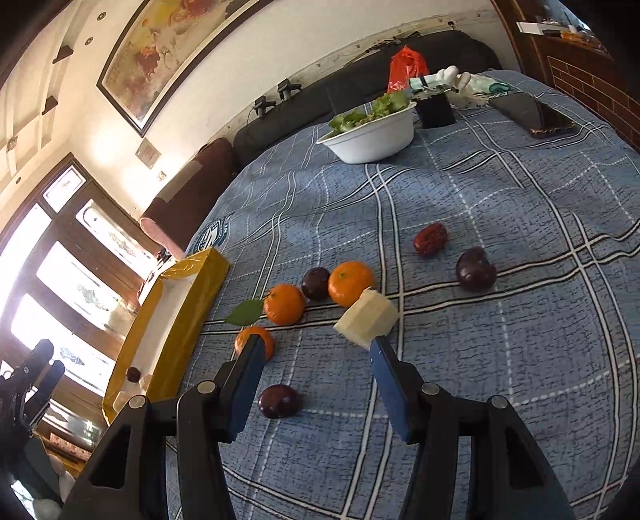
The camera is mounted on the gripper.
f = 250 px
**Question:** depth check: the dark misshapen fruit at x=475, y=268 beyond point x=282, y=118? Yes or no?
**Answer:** no

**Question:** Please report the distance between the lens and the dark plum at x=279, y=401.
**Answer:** 14.9 cm

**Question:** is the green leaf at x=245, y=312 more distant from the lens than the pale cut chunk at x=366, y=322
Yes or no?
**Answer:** yes

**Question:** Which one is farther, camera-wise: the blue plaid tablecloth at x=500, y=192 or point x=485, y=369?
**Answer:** the blue plaid tablecloth at x=500, y=192

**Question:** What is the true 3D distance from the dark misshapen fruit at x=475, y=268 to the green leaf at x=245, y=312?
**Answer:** 17.6 cm

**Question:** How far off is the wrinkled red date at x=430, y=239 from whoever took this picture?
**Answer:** 16.6 cm

